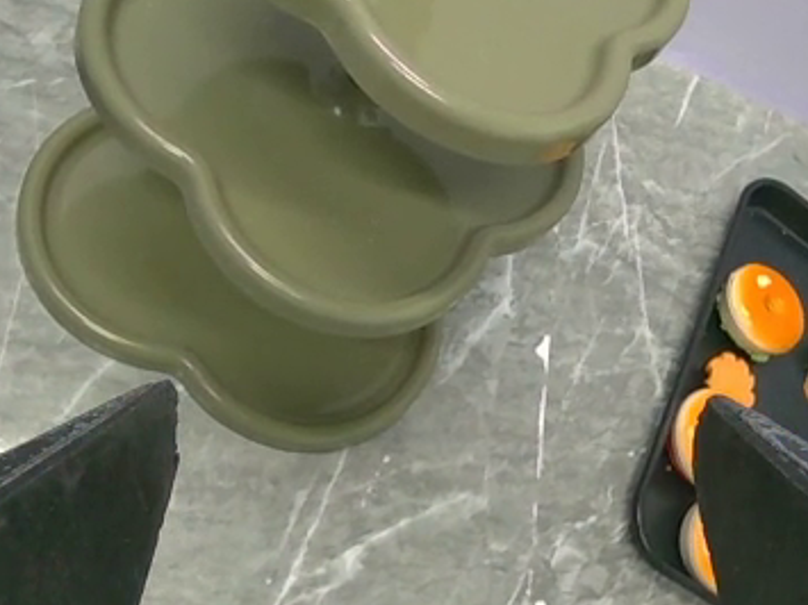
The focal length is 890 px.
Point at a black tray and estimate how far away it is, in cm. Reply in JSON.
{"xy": [781, 230], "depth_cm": 73.6}
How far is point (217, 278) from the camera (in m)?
0.51
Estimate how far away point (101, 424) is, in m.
0.12
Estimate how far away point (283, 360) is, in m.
0.51
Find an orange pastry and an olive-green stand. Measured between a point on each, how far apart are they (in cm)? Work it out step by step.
Orange pastry: at (761, 310), depth ≈ 65.0 cm
Olive-green stand: at (376, 76), depth ≈ 28.0 cm
Offset across the image ≈ 25.5 cm
Depth offset = 65.0 - 28.0 = 37.0 cm
Straight-line distance = sqrt(offset across the image^2 + depth offset^2) = sqrt(25.5^2 + 37.0^2) = 44.9 cm
